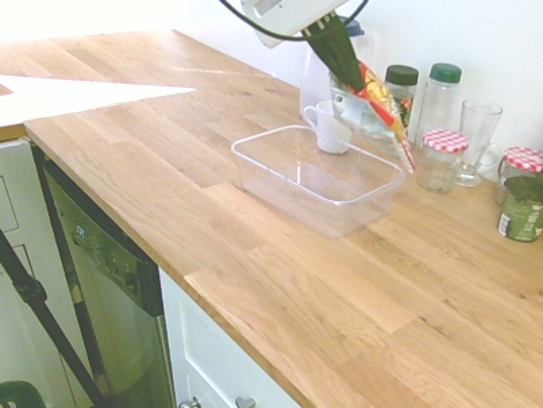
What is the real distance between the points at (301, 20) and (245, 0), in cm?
9.1
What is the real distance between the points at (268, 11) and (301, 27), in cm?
5.2
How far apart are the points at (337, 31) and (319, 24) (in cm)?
2.3
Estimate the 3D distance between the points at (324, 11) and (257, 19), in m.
0.120
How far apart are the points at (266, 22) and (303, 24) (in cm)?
6.3
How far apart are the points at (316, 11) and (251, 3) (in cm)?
10.7
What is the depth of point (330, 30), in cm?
62.0
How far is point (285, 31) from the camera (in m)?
0.657
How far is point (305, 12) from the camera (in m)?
0.614
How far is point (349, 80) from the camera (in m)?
0.662
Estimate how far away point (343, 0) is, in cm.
56.9
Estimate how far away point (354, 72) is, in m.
0.650
